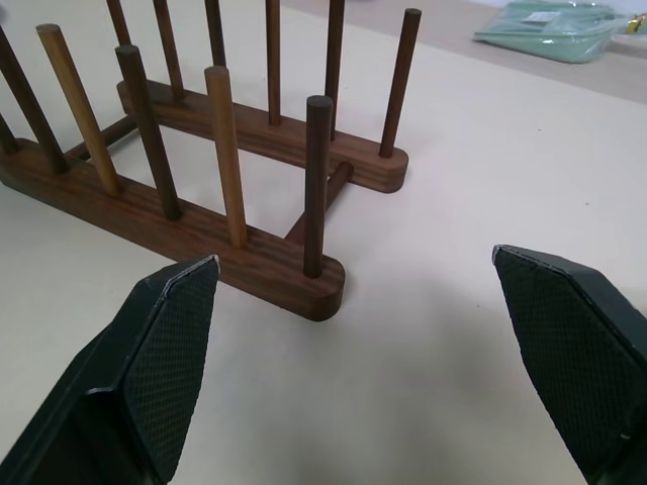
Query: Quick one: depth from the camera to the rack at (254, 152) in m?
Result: Estimated at 0.267 metres.
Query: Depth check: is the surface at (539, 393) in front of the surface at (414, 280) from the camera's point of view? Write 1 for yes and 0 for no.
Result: 1
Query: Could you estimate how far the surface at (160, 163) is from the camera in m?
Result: The surface at (160, 163) sits about 0.171 metres away.
